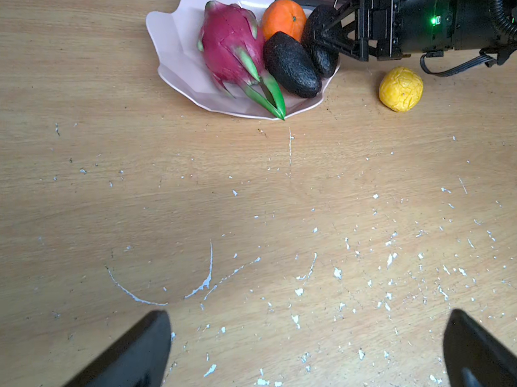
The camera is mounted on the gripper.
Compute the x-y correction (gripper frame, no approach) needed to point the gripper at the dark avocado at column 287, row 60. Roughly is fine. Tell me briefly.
Go 12 mm left and 37 mm up.

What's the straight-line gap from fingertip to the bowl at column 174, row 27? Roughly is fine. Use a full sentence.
From the end effector fingertips to the bowl at column 174, row 27 it is 383 mm.

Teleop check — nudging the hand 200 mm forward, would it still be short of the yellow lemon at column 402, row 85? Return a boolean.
true

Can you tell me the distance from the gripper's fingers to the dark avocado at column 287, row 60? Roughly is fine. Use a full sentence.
The gap from the gripper tips to the dark avocado at column 287, row 60 is around 293 mm.

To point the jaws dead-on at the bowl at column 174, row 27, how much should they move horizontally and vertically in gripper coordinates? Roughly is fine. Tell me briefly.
It's 160 mm left and 69 mm up.

